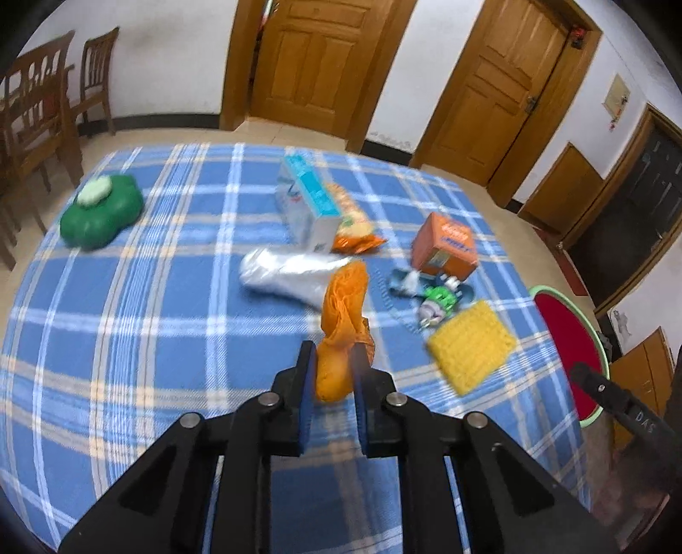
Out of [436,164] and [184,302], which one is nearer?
[184,302]

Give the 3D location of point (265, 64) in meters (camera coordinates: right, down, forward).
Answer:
(-0.517, -1.548, 1.338)

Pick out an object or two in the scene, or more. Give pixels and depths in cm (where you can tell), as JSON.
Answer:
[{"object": "orange mesh bag", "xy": [341, 324]}, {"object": "blue-and-white carton", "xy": [304, 201], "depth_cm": 18.0}, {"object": "silver wrapper", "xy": [285, 272], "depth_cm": 15.9}, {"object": "pale lid", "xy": [95, 191]}, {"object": "yellow foam net sheet", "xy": [470, 347]}, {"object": "orange snack packet", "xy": [355, 226], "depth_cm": 21.4}]

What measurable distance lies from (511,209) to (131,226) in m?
2.532

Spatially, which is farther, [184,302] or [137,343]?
[184,302]

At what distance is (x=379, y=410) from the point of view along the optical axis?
0.246ft

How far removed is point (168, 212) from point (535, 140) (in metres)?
2.340

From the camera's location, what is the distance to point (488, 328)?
0.193 meters

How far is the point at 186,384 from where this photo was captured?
12.7cm

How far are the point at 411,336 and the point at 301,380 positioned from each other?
0.399ft

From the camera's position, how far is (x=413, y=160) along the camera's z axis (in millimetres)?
1654

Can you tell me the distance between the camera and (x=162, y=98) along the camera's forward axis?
1.176m

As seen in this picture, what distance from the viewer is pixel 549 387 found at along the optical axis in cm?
18.7

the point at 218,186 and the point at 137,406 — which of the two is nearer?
the point at 137,406

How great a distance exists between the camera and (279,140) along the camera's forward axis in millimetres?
1502

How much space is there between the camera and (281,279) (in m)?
0.160

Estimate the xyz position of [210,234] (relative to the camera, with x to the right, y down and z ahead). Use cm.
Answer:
(-10.5, -3.9, 19.7)

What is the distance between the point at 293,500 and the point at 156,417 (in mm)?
90
